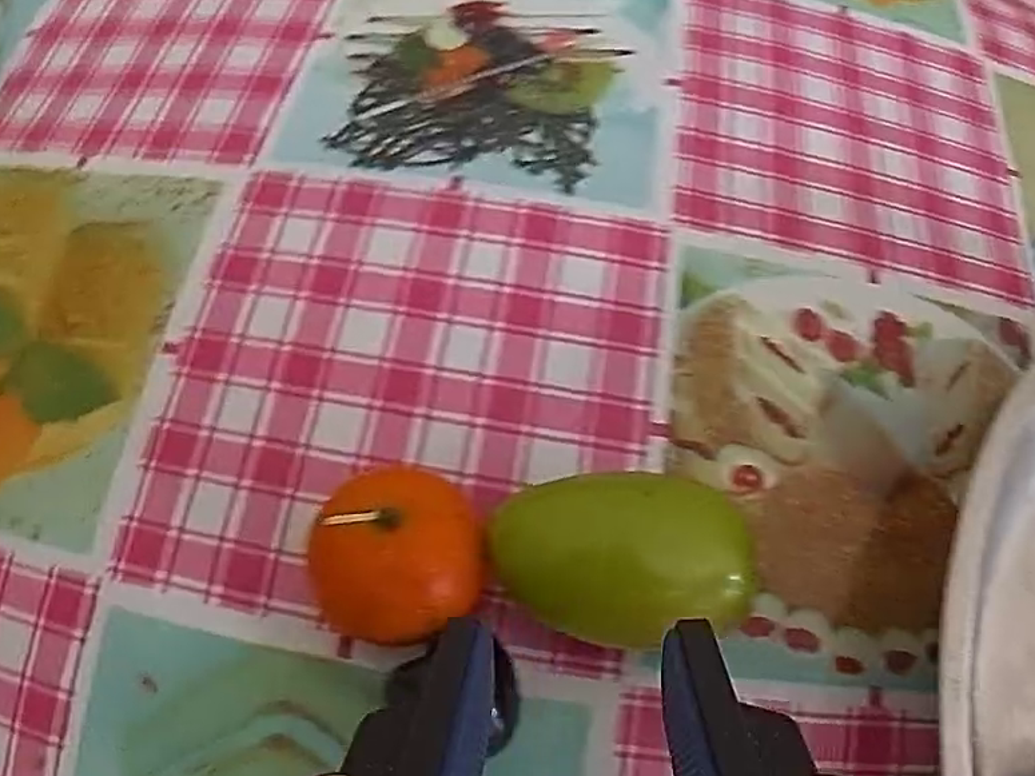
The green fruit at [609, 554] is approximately 3.3 cm in width.
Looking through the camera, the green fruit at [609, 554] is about 15.1 cm away.
